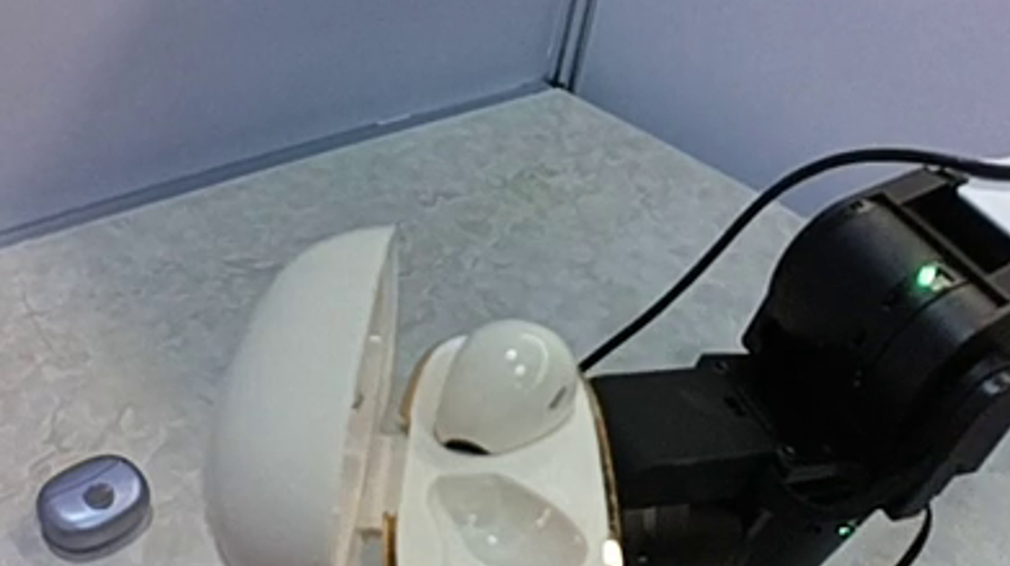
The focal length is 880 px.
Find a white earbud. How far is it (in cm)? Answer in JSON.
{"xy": [512, 378], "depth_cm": 8.8}
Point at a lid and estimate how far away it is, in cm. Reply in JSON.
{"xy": [295, 469], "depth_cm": 7.8}
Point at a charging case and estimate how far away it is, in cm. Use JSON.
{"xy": [342, 502], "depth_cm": 7.7}
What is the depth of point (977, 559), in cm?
49.1
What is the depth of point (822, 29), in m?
0.879
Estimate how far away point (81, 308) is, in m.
0.567
